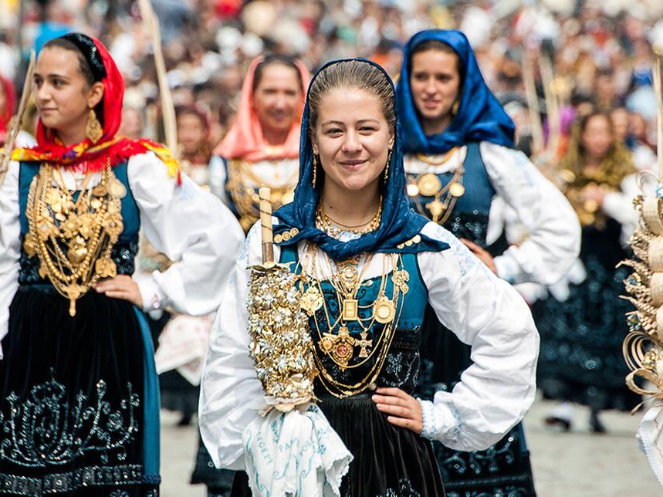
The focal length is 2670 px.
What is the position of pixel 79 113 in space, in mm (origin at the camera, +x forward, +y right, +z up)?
(9477, -895, 478)

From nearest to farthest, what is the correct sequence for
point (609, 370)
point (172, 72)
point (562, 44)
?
point (609, 370)
point (172, 72)
point (562, 44)

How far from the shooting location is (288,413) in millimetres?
6455

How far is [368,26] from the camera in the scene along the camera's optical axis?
36284 millimetres

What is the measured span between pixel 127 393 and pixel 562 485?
4.62 meters

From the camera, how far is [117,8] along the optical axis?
3318cm

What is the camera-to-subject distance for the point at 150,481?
9.20 metres

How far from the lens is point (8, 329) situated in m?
9.17

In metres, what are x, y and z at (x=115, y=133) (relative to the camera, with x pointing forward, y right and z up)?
(9.64, -0.78, 0.42)

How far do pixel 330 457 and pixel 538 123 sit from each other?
15.0 metres

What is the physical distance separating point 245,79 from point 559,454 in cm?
328

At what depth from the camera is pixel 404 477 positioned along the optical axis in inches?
270

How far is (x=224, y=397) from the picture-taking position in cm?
676

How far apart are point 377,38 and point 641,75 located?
500 centimetres

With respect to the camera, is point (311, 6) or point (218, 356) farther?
point (311, 6)

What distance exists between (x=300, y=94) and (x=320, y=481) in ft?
20.9

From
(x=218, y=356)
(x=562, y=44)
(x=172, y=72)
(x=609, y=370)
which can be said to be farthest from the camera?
(x=562, y=44)

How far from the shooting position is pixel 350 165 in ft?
22.6

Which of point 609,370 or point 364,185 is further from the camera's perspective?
point 609,370

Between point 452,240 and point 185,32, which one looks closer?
point 452,240

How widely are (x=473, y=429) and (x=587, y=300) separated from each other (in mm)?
11237

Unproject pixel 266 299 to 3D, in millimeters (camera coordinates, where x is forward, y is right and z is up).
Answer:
(6467, -157, -122)

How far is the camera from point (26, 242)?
30.3 ft
